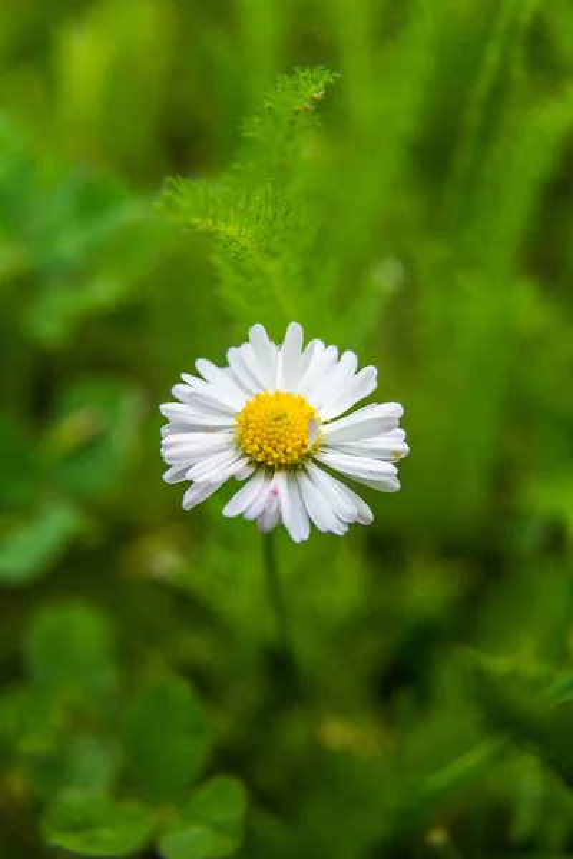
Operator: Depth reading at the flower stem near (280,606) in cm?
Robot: 15.5
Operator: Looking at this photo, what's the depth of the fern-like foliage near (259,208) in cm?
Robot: 14.2
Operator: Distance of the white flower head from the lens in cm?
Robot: 13.6
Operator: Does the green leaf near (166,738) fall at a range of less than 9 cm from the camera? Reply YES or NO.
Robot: NO
